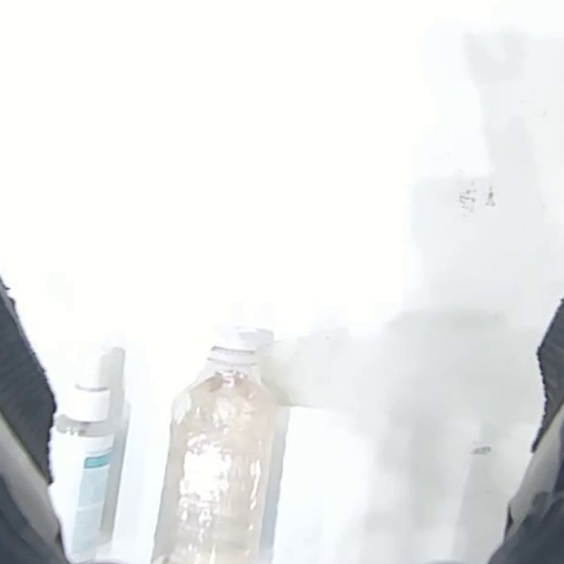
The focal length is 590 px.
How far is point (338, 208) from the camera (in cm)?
40.6
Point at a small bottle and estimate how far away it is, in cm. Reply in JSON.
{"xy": [223, 419], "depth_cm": 37.6}
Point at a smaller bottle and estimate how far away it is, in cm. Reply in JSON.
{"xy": [81, 432], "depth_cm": 37.7}
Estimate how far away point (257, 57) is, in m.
0.42
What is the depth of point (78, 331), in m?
0.41
